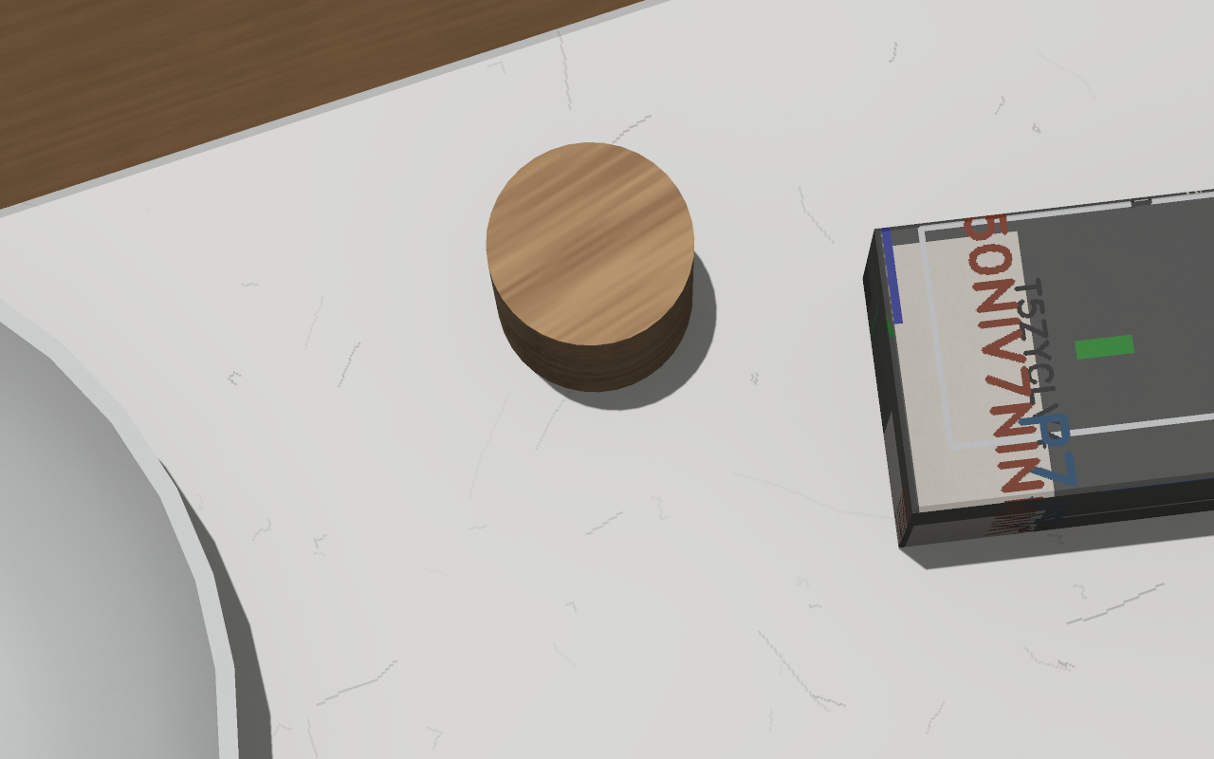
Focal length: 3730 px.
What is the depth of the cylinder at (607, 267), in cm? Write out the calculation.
Real size ≈ 3.2 cm
Edges: (488, 267), (692, 267)
Size in pixels = 692 - 488 = 204 px
Distance = focal length * real size / size in pixels = 3730 * 3.2 / 204 = 58.5 cm
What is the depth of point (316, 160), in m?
0.629
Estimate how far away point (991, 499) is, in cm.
57.9
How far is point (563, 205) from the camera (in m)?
0.588
